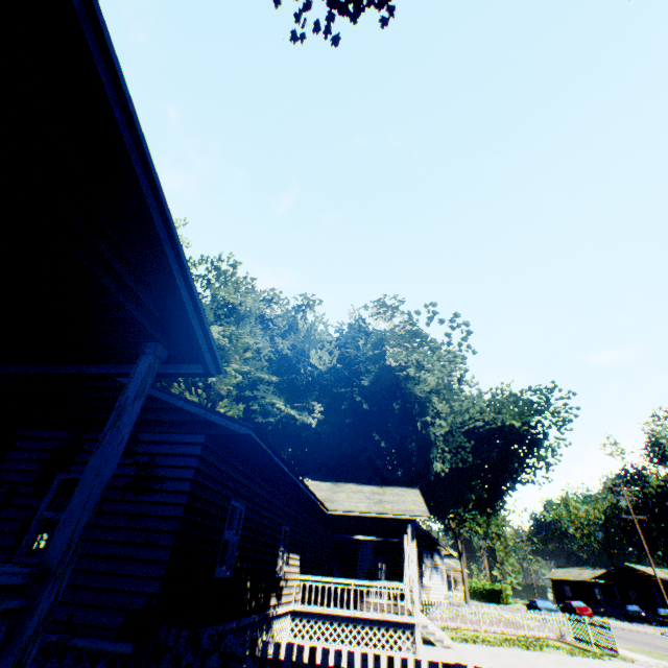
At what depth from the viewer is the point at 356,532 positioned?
22.0 m

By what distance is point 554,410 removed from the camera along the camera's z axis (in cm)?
2078

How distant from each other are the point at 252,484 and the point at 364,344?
17723mm

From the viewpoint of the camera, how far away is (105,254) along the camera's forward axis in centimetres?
354

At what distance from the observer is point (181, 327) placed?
442 centimetres

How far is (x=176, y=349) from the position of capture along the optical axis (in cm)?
463

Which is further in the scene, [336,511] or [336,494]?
[336,494]

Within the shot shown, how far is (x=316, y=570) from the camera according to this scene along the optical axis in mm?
18094

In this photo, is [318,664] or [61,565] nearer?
[61,565]

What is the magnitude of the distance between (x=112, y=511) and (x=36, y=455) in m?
2.65

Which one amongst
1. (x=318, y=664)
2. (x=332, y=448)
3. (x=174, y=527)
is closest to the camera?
(x=318, y=664)

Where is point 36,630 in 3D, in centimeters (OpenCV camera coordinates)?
(-248, 247, 278)

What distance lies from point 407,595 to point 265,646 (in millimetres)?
17657

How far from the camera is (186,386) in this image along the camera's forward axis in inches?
889

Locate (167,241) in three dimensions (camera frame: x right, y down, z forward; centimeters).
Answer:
(-187, -104, 374)

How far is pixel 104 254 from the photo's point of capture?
139 inches

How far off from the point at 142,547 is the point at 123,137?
6697mm

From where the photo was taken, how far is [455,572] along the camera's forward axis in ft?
225

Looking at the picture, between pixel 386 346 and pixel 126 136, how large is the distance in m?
22.1

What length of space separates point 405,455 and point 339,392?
8.13 meters

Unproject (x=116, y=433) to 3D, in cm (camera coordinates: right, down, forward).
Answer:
(-239, 109, 366)

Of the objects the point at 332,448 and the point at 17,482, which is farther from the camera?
the point at 332,448

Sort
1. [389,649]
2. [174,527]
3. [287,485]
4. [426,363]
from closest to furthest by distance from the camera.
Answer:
[174,527], [287,485], [389,649], [426,363]
